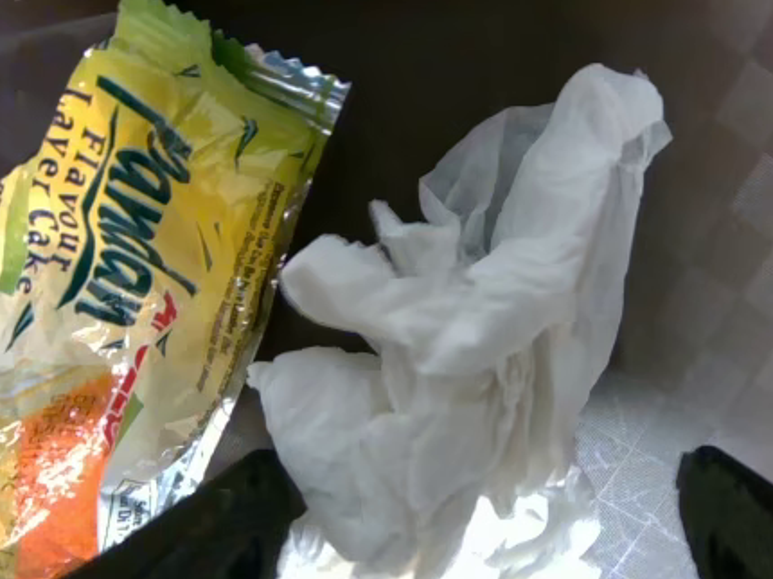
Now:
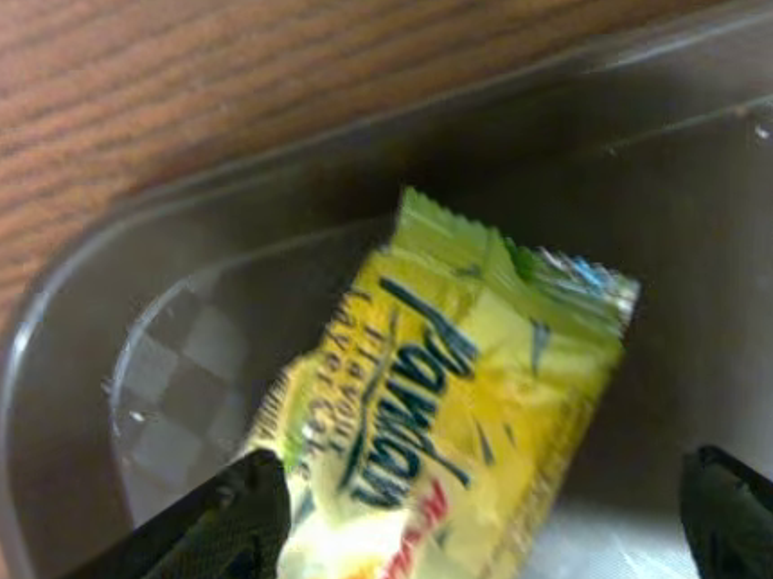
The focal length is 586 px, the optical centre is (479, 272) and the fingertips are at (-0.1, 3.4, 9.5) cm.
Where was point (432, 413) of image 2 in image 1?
[156, 222]
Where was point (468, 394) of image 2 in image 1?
[186, 199]
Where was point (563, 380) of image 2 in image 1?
[259, 171]
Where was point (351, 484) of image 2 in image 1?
[76, 298]
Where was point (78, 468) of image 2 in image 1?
out of view
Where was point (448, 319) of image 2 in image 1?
[168, 121]
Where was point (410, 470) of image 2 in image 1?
[140, 283]
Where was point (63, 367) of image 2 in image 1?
out of view
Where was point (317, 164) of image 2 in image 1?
out of view
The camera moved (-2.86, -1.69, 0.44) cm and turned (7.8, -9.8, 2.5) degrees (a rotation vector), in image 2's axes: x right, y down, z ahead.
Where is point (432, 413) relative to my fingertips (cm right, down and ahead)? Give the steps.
Same point in image 1: (156, 222)
Lens distortion: small
Without the rotation = (156, 222) rotated by (-7.8, 9.8, -2.5) degrees = (277, 314)
Parallax in x = 277 − 432 = -155 px
Pixels from centre = 277 − 479 = -202 px
Depth = (focal length × move right − pixels from centre × move ahead) / parallax = (586 × (-2.86) − (-202) × 0.44) / (-155) = (-1675.96 − (-88.88)) / (-155) = -1587.08 / (-155) = 10.2 cm
Right of the camera = (x − centre x) × depth / focal length = (432 − 479) × 10.2 / 586 = -0.8 cm
Down from the camera = (y − centre y) × depth / focal length = (413 − 272) × 10.2 / 586 = 2.5 cm
From the fingertips = (right, down, depth) − fingertips = (-0.8, 2.5, 10.2) − (-0.1, 3.4, 9.5) = (-0.7, -0.9, 0.7) cm
Would closing now pinch that exact spot? maybe
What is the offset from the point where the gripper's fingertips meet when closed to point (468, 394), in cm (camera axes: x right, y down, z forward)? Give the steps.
Same point in image 1: (186, 199)
Lens distortion: small
Without the rotation = (186, 199) rotated by (-7.8, 9.8, -2.5) degrees = (303, 291)
Parallax in x = 303 − 468 = -165 px
Pixels from centre = 303 − 479 = -176 px
Depth = (focal length × move right − pixels from centre × move ahead) / parallax = (586 × (-2.86) − (-176) × 0.44) / (-165) = (-1675.96 − (-77.44)) / (-165) = -1598.52 / (-165) = 9.7 cm
Right of the camera = (x − centre x) × depth / focal length = (468 − 479) × 9.7 / 586 = -0.2 cm
Down from the camera = (y − centre y) × depth / focal length = (394 − 272) × 9.7 / 586 = 2.0 cm
From the fingertips = (right, down, depth) − fingertips = (-0.2, 2.0, 9.7) − (-0.1, 3.4, 9.5) = (-0.1, -1.4, 0.2) cm
Would closing now pinch that exact spot? maybe
